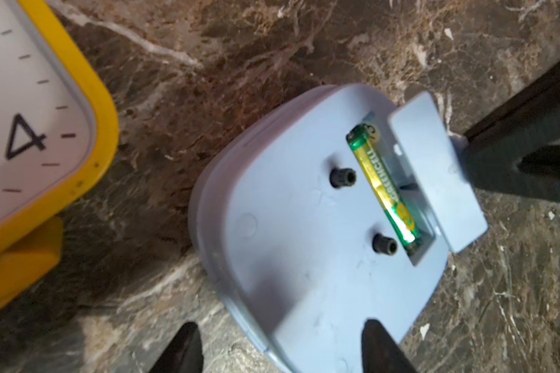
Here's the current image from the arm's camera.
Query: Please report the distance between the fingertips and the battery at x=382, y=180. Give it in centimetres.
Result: 6.3 centimetres
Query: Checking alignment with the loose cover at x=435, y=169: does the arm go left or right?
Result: right
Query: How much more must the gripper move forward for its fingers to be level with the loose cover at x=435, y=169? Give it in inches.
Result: 1.6 inches
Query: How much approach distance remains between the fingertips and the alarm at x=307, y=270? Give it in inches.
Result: 0.8 inches
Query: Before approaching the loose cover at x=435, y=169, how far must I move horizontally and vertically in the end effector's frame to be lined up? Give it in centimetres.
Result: 5.4 centimetres right, then 2.7 centimetres up
